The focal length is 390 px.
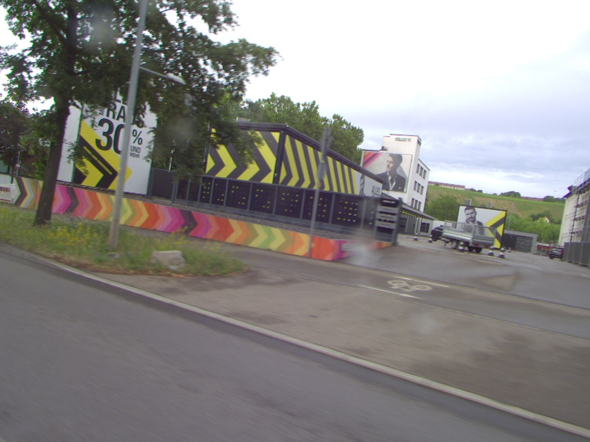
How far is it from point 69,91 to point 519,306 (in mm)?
12790

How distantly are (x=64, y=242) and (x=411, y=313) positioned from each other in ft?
27.6

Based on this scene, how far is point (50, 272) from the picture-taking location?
7870 mm

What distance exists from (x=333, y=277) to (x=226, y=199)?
1407cm

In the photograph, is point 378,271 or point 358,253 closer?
point 378,271

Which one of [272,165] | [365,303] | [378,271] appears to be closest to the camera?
[365,303]

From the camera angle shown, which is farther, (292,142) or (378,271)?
(292,142)

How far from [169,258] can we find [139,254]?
0.64 metres

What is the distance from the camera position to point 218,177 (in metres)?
28.0

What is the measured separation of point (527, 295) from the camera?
396 inches

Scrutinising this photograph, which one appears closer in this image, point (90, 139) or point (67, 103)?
point (67, 103)

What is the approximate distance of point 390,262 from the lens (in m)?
13.6

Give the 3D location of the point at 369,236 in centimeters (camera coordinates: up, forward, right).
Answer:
(-74, 1886, 358)

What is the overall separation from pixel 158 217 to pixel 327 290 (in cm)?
1113

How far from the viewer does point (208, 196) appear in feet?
76.4

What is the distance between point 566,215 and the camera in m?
73.7

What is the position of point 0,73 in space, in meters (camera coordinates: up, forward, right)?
(3.96, 11.13, -8.21)

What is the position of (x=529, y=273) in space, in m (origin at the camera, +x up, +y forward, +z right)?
(-1.90, 14.75, 8.82)

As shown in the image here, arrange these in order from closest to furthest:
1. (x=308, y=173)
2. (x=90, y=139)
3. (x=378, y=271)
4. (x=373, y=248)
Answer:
1. (x=378, y=271)
2. (x=373, y=248)
3. (x=90, y=139)
4. (x=308, y=173)

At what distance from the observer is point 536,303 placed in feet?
30.4

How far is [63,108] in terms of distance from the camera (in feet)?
38.4

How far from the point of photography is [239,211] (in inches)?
879

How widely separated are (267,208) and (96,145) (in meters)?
10.1
